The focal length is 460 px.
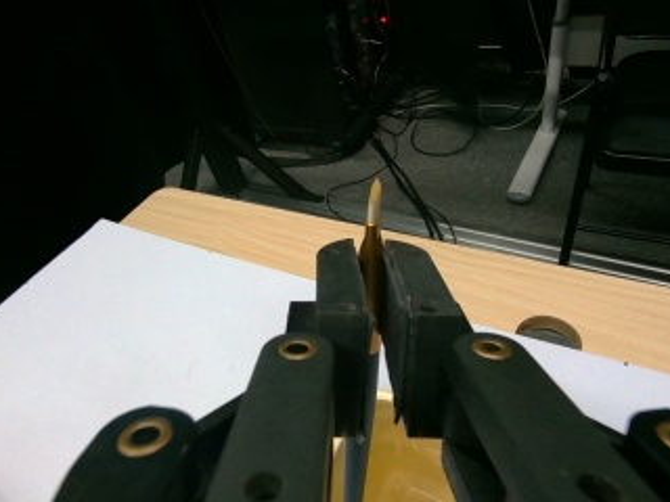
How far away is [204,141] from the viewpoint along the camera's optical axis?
1574 mm

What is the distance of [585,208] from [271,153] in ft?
3.839

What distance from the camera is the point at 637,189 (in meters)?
1.340

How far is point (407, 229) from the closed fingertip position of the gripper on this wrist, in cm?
133.4

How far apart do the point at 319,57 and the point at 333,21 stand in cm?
15.3

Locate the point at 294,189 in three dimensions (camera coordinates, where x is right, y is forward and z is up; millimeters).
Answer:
(-148, 1637, 222)

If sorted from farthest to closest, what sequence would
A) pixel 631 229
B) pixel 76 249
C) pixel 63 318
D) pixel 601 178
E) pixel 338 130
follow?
pixel 338 130, pixel 601 178, pixel 631 229, pixel 76 249, pixel 63 318

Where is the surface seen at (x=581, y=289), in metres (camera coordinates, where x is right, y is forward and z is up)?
(0.215, 0.400, -0.034)

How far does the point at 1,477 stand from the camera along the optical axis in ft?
1.186

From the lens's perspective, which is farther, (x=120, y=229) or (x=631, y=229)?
(x=631, y=229)

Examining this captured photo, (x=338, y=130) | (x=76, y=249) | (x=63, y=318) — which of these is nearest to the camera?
(x=63, y=318)

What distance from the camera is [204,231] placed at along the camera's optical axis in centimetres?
57.1

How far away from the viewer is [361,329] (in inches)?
3.00

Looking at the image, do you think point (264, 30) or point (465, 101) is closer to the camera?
point (264, 30)

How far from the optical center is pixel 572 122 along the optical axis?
1620 mm

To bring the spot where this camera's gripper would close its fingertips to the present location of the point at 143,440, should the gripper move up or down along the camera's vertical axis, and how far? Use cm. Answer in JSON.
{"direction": "down", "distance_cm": 1.8}

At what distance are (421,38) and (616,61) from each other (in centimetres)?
86.7

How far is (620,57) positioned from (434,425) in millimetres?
1336

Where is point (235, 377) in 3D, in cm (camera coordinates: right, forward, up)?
(-8.4, 38.3, -10.7)

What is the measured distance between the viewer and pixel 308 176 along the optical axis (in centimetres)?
175.1

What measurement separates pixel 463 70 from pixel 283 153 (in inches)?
31.31

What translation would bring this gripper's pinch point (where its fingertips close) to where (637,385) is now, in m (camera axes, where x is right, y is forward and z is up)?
(0.196, 0.194, -0.085)

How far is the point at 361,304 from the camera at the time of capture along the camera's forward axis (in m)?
0.080

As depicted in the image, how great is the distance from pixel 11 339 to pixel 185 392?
0.771 feet

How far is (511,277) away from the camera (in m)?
0.424

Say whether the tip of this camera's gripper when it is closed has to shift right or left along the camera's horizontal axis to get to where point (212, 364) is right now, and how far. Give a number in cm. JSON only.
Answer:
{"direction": "left", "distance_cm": 11.5}
